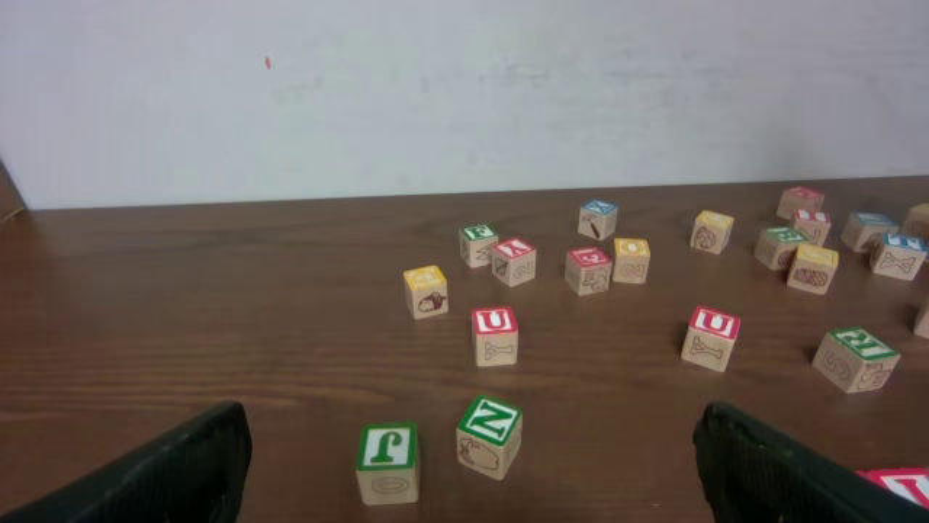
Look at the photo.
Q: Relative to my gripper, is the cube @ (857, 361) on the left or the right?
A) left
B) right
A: B) right
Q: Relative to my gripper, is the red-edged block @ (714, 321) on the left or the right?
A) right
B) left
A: A) right
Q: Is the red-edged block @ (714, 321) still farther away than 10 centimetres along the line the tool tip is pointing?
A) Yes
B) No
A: A) Yes
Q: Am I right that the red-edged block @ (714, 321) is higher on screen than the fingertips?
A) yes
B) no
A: A) yes
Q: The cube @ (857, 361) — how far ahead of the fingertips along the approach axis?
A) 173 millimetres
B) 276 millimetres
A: A) 173 millimetres
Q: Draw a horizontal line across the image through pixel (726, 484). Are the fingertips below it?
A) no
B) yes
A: A) no
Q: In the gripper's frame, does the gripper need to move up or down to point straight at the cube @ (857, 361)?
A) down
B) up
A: A) down
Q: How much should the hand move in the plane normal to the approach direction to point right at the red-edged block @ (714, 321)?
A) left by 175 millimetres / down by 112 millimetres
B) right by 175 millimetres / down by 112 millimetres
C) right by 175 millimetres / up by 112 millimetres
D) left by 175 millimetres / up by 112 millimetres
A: B) right by 175 millimetres / down by 112 millimetres
